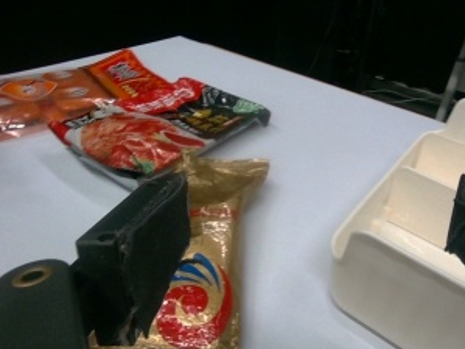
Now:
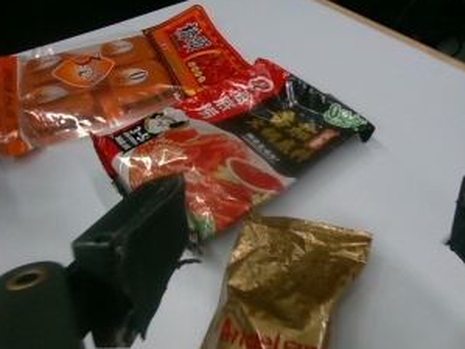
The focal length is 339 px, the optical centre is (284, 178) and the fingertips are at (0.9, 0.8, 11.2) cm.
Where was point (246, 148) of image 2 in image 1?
[175, 127]
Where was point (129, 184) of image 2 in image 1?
[82, 147]
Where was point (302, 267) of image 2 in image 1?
[221, 184]
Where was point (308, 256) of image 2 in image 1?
[225, 179]
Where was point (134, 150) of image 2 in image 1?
[84, 127]
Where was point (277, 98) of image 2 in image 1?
[197, 102]
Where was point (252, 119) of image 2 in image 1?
[178, 113]
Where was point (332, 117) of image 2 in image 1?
[239, 108]
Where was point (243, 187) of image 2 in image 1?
[174, 145]
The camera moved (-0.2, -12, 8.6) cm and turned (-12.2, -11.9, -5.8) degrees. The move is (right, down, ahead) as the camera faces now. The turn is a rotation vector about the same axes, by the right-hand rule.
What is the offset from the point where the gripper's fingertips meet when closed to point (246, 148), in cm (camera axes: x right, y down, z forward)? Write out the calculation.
Match in image 1: (175, 127)
Lens distortion: small
Without the rotation = (175, 127) rotated by (12.2, 11.9, 5.8) degrees = (254, 46)
Parallax in y = 46 - 148 = -102 px
Pixels from centre = 46 - 178 = -132 px
Depth = (focal length * move down - pixels from centre * move ahead) / parallax = (339 * (-12) - (-132) * 8.6) / (-102) = (-4068 - (-1135.2)) / (-102) = -2932.8 / (-102) = 28.8 cm
Right of the camera = (x - centre x) * depth / focal length = (246 - 284) * 28.8 / 339 = -3.2 cm
Down from the camera = (y - centre y) * depth / focal length = (148 - 178) * 28.8 / 339 = -2.5 cm
Offset = (right, down, depth) - fingertips = (-3.2, -2.5, 28.8) - (0.9, 0.8, 11.2) = (-4.1, -3.3, 17.6) cm
Between the fingers? no
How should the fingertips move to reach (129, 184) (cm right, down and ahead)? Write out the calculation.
Match in image 1: (82, 147)
Lens distortion: small
Without the rotation = (82, 147) rotated by (12.2, 11.9, 5.8) degrees = (169, 62)
Parallax in y = 62 - 184 = -122 px
Pixels from centre = 62 - 178 = -116 px
Depth = (focal length * move down - pixels from centre * move ahead) / parallax = (339 * (-12) - (-116) * 8.6) / (-122) = (-4068 - (-997.6)) / (-122) = -3070.4 / (-122) = 25.2 cm
Right of the camera = (x - centre x) * depth / focal length = (129 - 284) * 25.2 / 339 = -11.5 cm
Down from the camera = (y - centre y) * depth / focal length = (184 - 178) * 25.2 / 339 = 0.4 cm
Offset = (right, down, depth) - fingertips = (-11.5, 0.4, 25.2) - (0.9, 0.8, 11.2) = (-12.4, -0.4, 14.0) cm
Between the fingers? no
